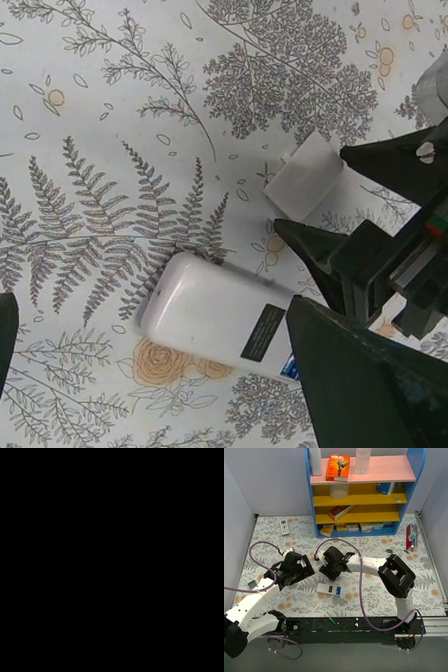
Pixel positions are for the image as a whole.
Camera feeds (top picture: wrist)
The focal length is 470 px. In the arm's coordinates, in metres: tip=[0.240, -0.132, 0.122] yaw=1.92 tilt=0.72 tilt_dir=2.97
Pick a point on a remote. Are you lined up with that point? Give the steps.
Remote: pixel (220, 316)
Spot straight below the gripper: (74, 237)
Error right in the image ≈ 0.078 m
Error up in the image ≈ -0.050 m
Image right, in the arm's axes = (cos(yaw), sin(yaw)) = (cos(1.92), sin(1.92)) = (-0.342, 0.940)
Image up, in the arm's axes = (-sin(yaw), cos(yaw)) = (-0.940, -0.342)
Move = error right * image right + error up * image up = 0.078 * (-0.342, 0.940) + (-0.050) * (-0.940, -0.342) = (0.020, 0.090) m
New position = tip + move = (0.240, -0.132) + (0.020, 0.090) = (0.260, -0.042) m
Distance to move = sqrt(0.020^2 + 0.090^2) = 0.092 m
Lined up (within 0.02 m)? 0.092 >= 0.02, so no
